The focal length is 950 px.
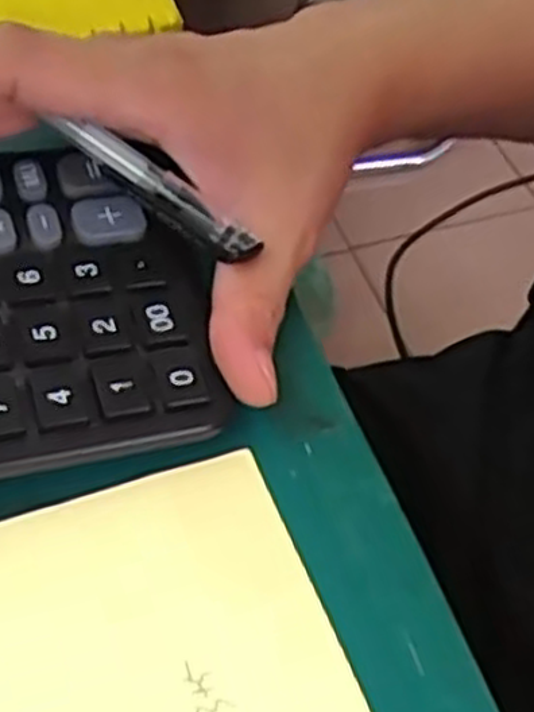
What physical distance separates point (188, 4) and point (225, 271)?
1.461 metres

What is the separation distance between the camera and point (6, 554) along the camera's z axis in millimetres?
243

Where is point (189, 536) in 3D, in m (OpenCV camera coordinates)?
(-0.021, 0.047, 0.253)

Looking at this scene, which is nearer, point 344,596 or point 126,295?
point 344,596

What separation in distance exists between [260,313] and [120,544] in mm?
74

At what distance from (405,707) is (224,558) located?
5.6cm

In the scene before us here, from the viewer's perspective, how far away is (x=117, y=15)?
14.27 inches

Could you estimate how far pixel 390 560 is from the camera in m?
0.255

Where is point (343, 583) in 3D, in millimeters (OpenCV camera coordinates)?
(19, 58, 250)

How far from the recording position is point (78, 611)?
0.784 feet

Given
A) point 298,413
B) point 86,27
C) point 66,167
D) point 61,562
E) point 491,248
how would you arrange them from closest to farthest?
point 61,562
point 298,413
point 66,167
point 86,27
point 491,248

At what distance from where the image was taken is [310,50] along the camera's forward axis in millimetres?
302

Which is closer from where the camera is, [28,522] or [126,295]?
[28,522]

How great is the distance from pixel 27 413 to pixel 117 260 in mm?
62

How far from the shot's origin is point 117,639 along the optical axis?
23.6cm

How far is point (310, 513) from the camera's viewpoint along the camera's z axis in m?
0.261

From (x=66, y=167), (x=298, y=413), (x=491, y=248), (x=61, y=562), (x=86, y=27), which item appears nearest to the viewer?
(x=61, y=562)

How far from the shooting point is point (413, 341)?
69.4cm

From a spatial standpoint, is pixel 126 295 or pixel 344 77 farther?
pixel 344 77

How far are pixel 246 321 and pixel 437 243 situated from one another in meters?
0.440

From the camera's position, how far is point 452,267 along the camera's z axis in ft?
2.247

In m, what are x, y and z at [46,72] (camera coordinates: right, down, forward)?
(-0.060, -0.077, 0.251)

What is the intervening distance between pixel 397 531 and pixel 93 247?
12.1 cm
